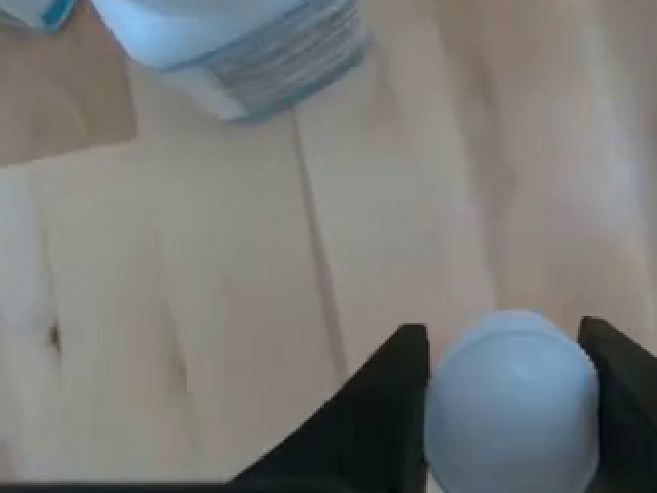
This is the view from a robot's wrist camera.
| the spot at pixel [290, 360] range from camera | 18.4 centimeters. |
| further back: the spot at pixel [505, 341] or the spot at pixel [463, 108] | The spot at pixel [463, 108]. |
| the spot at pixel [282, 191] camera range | 18.5 centimeters. |
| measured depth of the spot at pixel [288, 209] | 18.5 centimeters. |
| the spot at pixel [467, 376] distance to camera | 8.7 centimeters. |
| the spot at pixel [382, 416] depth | 7.2 centimeters. |
